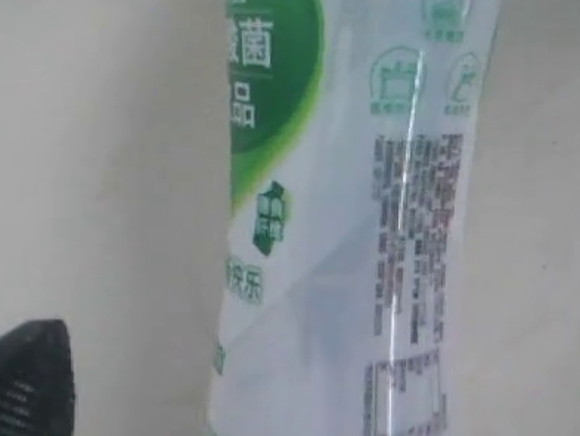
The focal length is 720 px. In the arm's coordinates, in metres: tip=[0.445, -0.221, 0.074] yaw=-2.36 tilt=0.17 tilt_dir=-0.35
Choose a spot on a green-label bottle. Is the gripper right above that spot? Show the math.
Green-label bottle: at (349, 203)
Going straight down, the gripper lands at: (351, 307)
Gap right in the picture ≈ -0.001 m
Gap up in the picture ≈ 0.022 m
Picture right, in the arm's axes = (cos(yaw), sin(yaw)) = (cos(-2.36), sin(-2.36)) = (-0.710, -0.704)
Picture up, in the arm's axes = (-sin(yaw), cos(yaw)) = (0.704, -0.710)
Move = gap right * picture right + gap up * picture up = -0.001 * (-0.710, -0.704) + 0.022 * (0.704, -0.710) = (0.016, -0.015) m
Goal = tip + move = (0.445, -0.221) + (0.016, -0.015) = (0.461, -0.236) m
Length of the move = sqrt(0.016^2 + (-0.015)^2) = 0.022 m
Lined up (within 0.02 m)? 0.022 >= 0.02, so no
